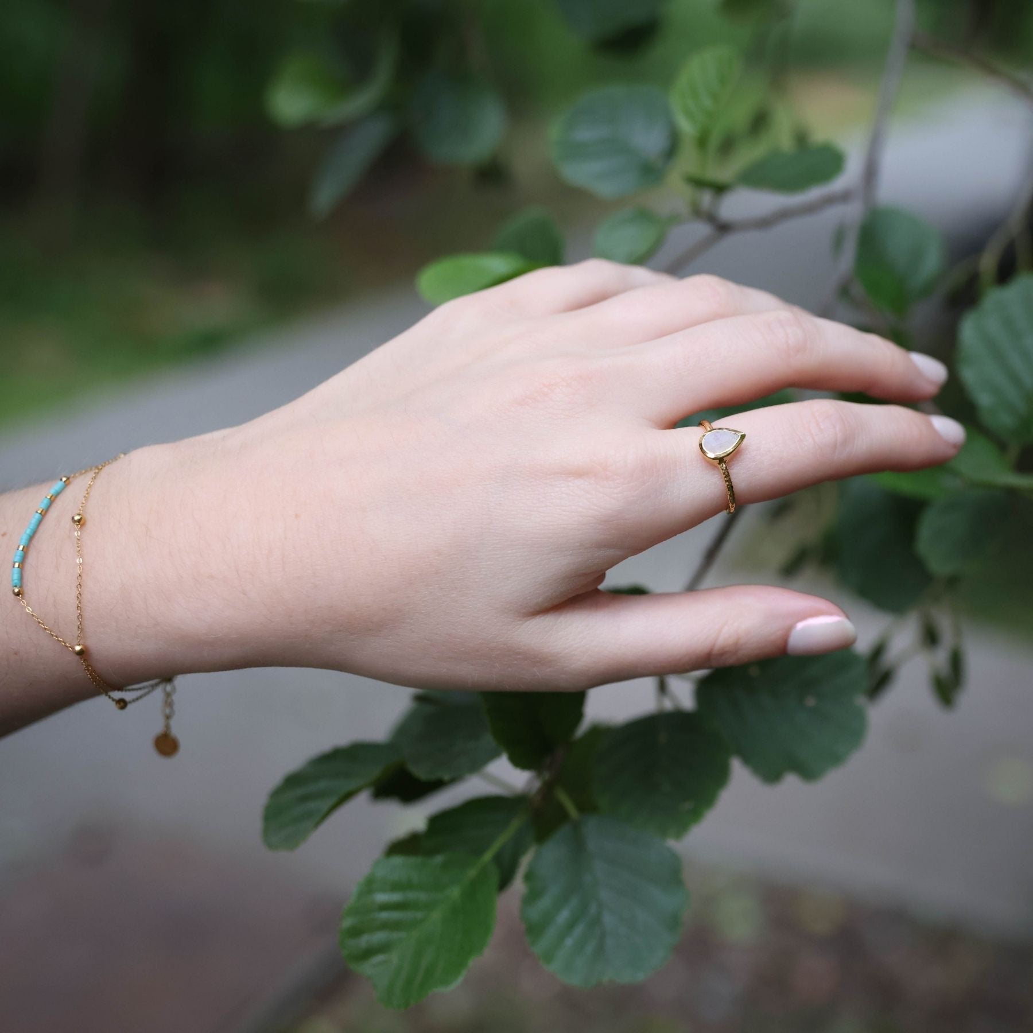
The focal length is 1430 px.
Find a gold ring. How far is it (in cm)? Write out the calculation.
Position in the image: (721, 451)
Edge pixels: (707, 419), (733, 511)
Size in the image = √((733 − 707)² + (511 − 419)²) = 96 px
Actual size ≈ 1.8 cm
Depth = focal length × actual size ÷ size in the image = 1430 × 1.8 ÷ 96 = 26.8 cm
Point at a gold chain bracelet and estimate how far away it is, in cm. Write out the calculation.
Position in the image: (78, 645)
Edge pixels: (41, 502), (163, 756)
Size in the image = √((163 − 41)² + (756 − 502)²) = 282 px
Actual size ≈ 6.1 cm
Depth = focal length × actual size ÷ size in the image = 1430 × 6.1 ÷ 282 = 30.9 cm
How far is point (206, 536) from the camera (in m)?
0.291
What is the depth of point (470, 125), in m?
0.406
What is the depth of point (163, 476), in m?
0.304
